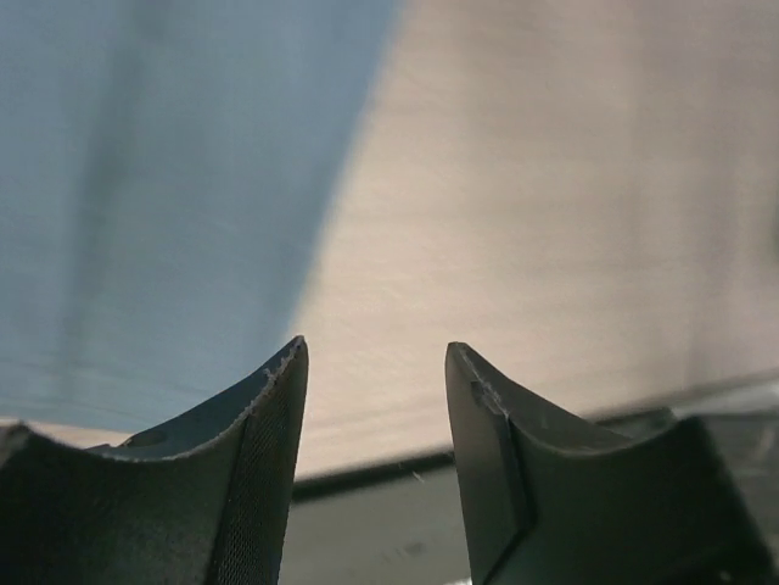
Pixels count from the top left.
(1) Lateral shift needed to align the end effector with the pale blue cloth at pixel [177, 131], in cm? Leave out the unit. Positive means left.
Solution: +10.7
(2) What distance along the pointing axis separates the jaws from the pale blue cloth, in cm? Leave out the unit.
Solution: 14.4
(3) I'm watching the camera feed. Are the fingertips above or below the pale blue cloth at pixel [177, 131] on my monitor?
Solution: below
